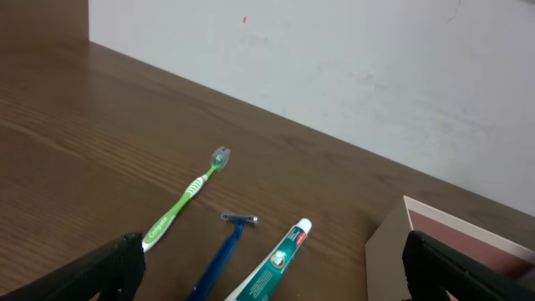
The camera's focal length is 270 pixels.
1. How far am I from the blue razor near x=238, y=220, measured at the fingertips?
23.8 cm
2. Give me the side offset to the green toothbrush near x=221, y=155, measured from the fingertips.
6.9 cm to the left
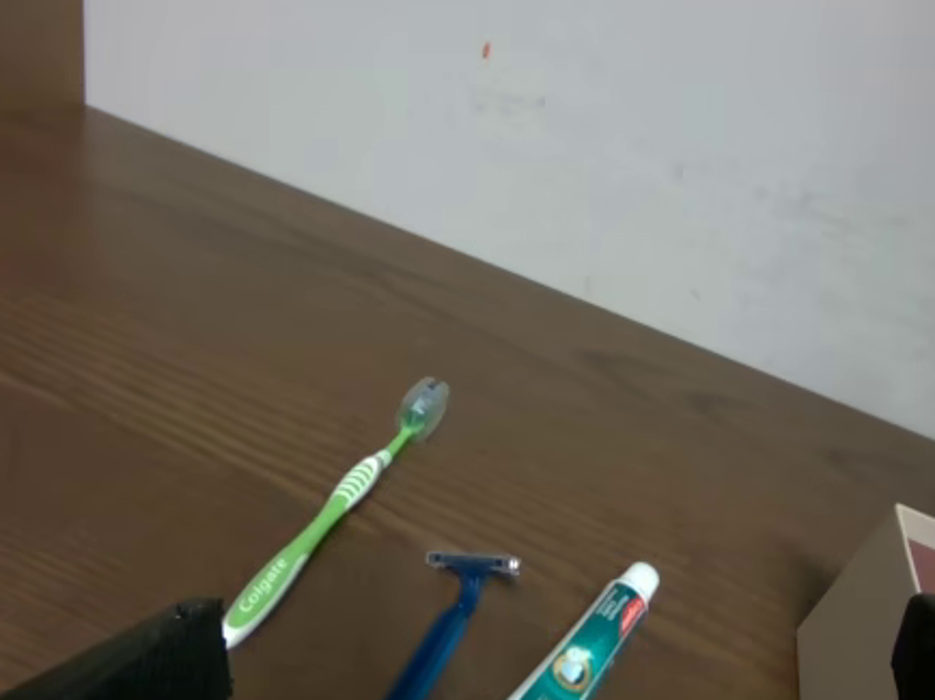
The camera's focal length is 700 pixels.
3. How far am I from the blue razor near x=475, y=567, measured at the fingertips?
23.8 cm
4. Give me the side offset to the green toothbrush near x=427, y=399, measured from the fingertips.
6.9 cm to the left
